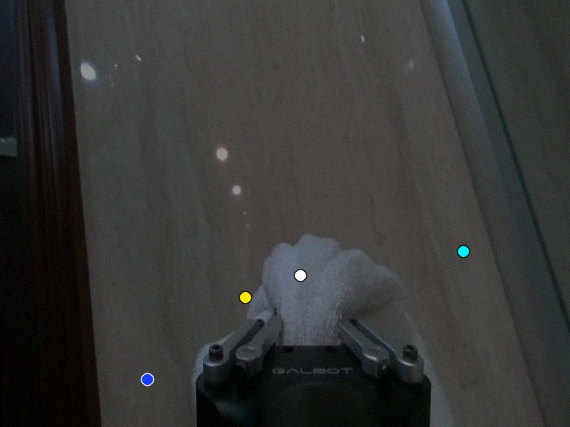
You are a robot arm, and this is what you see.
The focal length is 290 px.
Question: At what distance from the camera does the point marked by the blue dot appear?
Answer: I'd say 301 mm.

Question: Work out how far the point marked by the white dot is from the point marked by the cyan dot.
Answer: Around 244 mm, point to point.

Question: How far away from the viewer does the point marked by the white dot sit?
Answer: That's 187 mm.

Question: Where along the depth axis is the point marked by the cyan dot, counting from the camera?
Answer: Around 333 mm.

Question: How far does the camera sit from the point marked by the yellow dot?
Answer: The point marked by the yellow dot sits about 318 mm away.

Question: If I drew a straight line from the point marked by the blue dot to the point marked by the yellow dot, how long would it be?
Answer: I'd say 120 mm.

